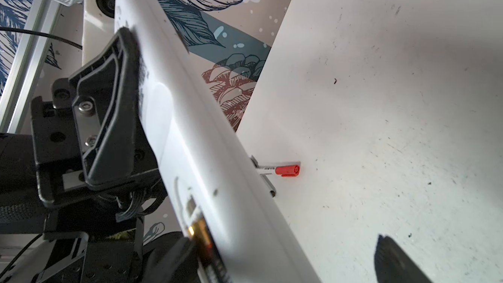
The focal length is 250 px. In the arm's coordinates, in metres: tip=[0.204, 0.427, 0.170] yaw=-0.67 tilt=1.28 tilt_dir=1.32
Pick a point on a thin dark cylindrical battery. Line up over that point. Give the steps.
Thin dark cylindrical battery: at (218, 281)
Spot straight below the gripper: (467, 265)
Error right in the image: about -0.004 m
Error up in the image: about -0.010 m
Image right, in the arm's axes = (cos(yaw), sin(yaw)) = (cos(-0.67), sin(-0.67)) = (0.784, -0.621)
Image up, in the arm's axes = (-sin(yaw), cos(yaw)) = (0.621, 0.784)
Move = error right * image right + error up * image up = -0.004 * (0.784, -0.621) + (-0.010) * (0.621, 0.784) = (-0.009, -0.005) m
New position = tip + move = (0.204, 0.427) + (-0.009, -0.005) = (0.195, 0.422) m
Length of the move = sqrt((-0.009)^2 + (-0.005)^2) = 0.010 m
Lined up to begin with (within 0.02 m)? 0.010 < 0.02, so yes
